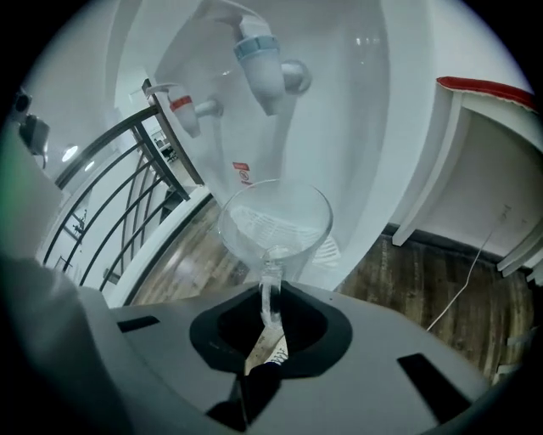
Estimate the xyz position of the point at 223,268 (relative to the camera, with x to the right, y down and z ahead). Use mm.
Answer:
(-317, 289, 725)

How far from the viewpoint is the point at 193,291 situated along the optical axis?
65.6cm

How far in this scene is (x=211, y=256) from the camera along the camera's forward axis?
0.797 m

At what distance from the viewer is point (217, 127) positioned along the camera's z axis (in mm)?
141

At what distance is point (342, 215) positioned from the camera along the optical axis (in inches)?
5.47

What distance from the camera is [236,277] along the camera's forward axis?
674 mm

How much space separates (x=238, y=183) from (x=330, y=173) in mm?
154

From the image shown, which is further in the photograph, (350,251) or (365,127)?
(350,251)

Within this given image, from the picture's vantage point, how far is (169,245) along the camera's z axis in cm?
93.9

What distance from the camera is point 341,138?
0.285 feet

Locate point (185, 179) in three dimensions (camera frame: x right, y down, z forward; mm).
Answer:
(-1495, -680, 1817)

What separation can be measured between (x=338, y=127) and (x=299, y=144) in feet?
0.127

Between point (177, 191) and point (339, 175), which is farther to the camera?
point (177, 191)

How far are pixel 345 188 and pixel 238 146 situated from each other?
5.50 inches

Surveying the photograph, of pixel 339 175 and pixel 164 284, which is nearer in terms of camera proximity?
pixel 339 175

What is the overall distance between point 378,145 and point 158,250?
1.365m

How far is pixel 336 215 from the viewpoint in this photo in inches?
5.75
